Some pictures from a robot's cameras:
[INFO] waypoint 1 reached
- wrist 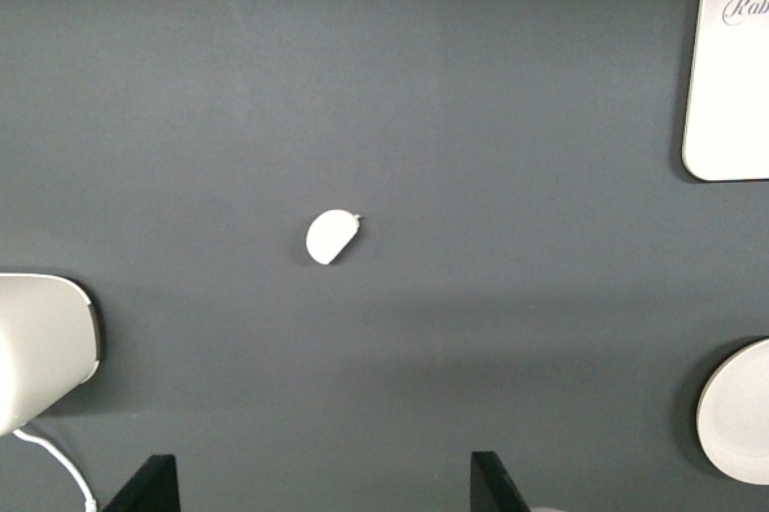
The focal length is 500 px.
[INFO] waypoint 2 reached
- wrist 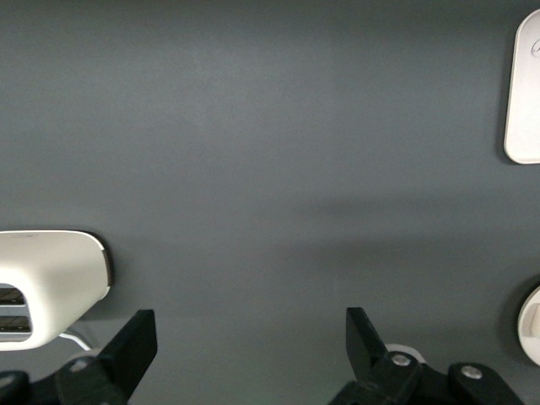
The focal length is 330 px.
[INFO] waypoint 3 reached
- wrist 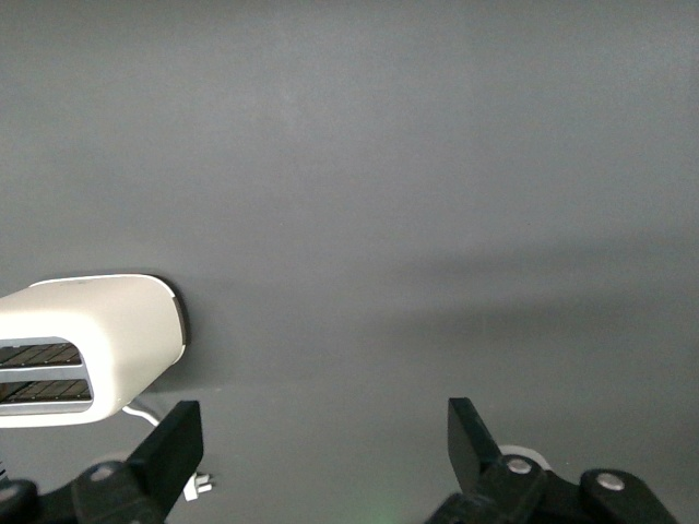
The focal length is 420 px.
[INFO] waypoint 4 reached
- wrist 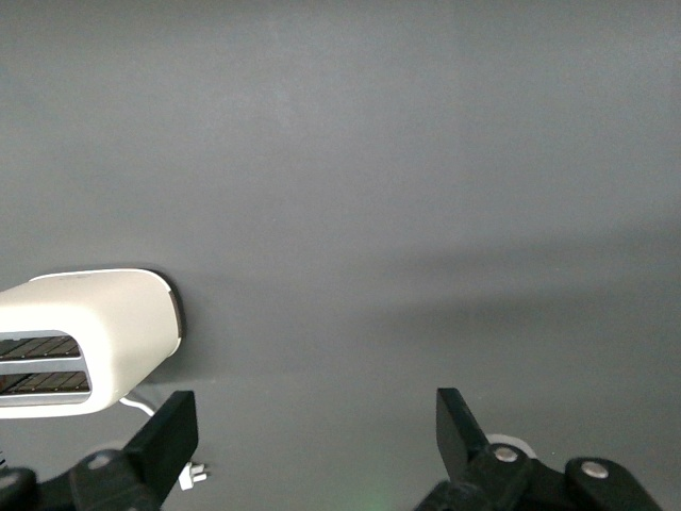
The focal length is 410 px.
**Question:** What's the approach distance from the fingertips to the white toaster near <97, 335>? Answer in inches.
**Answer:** 10.2 inches

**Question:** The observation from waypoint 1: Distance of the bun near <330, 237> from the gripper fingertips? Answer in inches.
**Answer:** 15.6 inches

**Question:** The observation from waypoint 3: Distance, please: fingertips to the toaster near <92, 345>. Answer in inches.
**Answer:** 14.2 inches

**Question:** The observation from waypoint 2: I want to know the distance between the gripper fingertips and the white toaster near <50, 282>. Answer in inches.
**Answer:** 16.0 inches

